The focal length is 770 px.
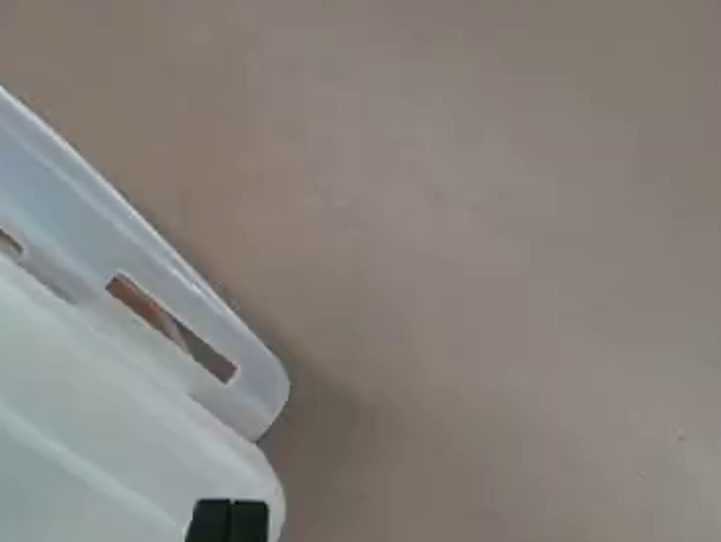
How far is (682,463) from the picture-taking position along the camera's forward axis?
418mm

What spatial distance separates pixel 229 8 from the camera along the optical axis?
0.837 feet

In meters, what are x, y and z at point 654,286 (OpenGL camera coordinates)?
(0.133, -0.008, -0.368)

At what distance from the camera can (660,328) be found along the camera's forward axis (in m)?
0.379

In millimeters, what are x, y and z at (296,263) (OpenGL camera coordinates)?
(-25, 3, -295)

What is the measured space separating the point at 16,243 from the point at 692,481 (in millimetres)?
389

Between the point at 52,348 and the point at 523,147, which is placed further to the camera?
the point at 523,147

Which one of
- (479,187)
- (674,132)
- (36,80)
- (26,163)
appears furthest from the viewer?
(674,132)

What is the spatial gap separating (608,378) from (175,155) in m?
0.232

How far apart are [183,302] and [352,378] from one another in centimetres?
16.5

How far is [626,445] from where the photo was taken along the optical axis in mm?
397

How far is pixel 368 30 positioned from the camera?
276 millimetres

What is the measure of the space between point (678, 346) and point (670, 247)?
5.5cm

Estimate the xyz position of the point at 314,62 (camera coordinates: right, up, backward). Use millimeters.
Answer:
(-17, 73, -272)

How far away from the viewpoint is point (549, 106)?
0.315 m

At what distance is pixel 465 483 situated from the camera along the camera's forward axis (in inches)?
14.40

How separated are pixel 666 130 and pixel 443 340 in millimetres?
129

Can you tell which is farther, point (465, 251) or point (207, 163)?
point (465, 251)

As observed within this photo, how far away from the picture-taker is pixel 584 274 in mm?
350

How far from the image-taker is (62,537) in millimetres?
227

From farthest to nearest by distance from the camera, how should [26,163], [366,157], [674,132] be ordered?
[674,132]
[366,157]
[26,163]

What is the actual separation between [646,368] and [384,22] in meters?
0.214

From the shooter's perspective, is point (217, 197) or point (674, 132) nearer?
point (217, 197)
